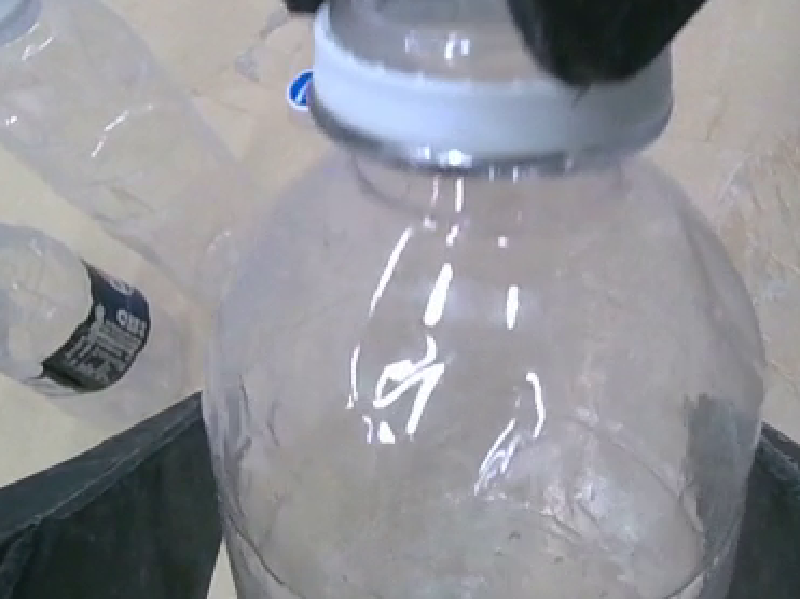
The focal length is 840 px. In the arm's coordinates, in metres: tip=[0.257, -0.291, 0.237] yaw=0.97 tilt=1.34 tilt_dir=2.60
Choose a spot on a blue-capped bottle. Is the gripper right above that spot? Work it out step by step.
Blue-capped bottle: pixel (76, 78)
Going straight down, the gripper lands at: (609, 590)
Gap right in the image ≈ -0.156 m
Gap up in the image ≈ 0.148 m
Image right, in the arm's axes = (cos(yaw), sin(yaw)) = (cos(0.97), sin(0.97)) = (0.565, 0.825)
Image up, in the arm's axes = (-sin(yaw), cos(yaw)) = (-0.825, 0.565)
Move = gap right × image right + gap up × image up = -0.156 × (0.565, 0.825) + 0.148 × (-0.825, 0.565) = (-0.210, -0.045) m
New position = tip + move = (0.257, -0.291) + (-0.210, -0.045) = (0.047, -0.336) m
Length of the move = √((-0.210)² + (-0.045)²) = 0.215 m
Lined up (within 0.02 m)? 0.215 ≥ 0.02, so no
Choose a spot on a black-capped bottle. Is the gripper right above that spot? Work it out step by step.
Black-capped bottle: pixel (11, 304)
Going straight down, the gripper lands at: (609, 590)
Gap right in the image ≈ -0.208 m
Gap up in the image ≈ 0.091 m
Image right, in the arm's axes = (cos(yaw), sin(yaw)) = (cos(0.97), sin(0.97)) = (0.565, 0.825)
Image up, in the arm's axes = (-sin(yaw), cos(yaw)) = (-0.825, 0.565)
Move = gap right × image right + gap up × image up = -0.208 × (0.565, 0.825) + 0.091 × (-0.825, 0.565) = (-0.193, -0.120) m
New position = tip + move = (0.257, -0.291) + (-0.193, -0.120) = (0.064, -0.411) m
Length of the move = √((-0.193)² + (-0.120)²) = 0.227 m
Lined up (within 0.02 m)? 0.227 ≥ 0.02, so no
